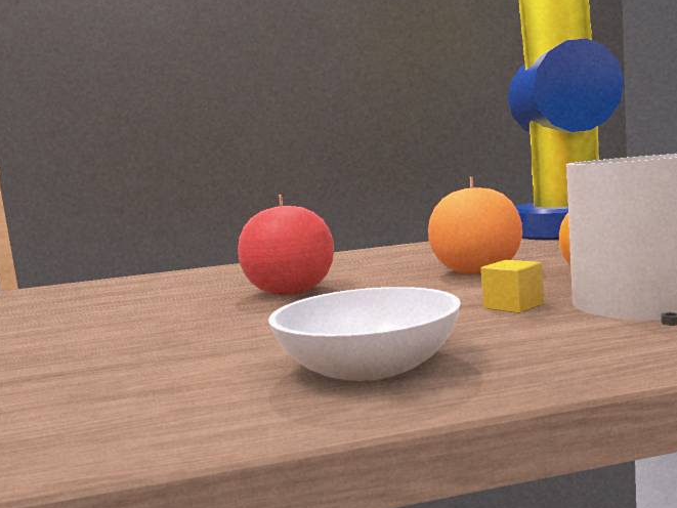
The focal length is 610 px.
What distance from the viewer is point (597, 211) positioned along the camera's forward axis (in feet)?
1.160

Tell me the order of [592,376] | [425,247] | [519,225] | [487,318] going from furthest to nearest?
[425,247] → [519,225] → [487,318] → [592,376]

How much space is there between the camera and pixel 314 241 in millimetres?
493

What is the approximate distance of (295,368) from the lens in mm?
327

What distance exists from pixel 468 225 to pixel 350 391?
24.5 cm

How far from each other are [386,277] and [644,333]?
0.265 metres

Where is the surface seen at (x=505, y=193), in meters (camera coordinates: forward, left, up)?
(0.989, -0.274, 0.100)

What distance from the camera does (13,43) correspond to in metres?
0.861

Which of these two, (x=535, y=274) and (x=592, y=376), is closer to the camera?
(x=592, y=376)

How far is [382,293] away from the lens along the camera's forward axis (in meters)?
0.356

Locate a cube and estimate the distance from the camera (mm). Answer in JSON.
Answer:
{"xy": [512, 286], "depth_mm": 388}

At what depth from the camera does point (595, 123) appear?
2.138 ft

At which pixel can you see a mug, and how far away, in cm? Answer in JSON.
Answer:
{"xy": [657, 234], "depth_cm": 33.6}

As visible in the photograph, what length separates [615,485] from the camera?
1.090 m

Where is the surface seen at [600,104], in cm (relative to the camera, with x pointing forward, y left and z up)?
(64.9, -28.5, 16.2)

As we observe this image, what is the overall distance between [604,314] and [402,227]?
619mm

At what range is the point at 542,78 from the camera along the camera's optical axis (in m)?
0.646

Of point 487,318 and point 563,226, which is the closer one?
point 487,318

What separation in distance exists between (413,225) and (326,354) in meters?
0.716

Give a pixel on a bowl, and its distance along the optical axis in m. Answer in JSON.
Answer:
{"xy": [362, 316], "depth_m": 0.355}
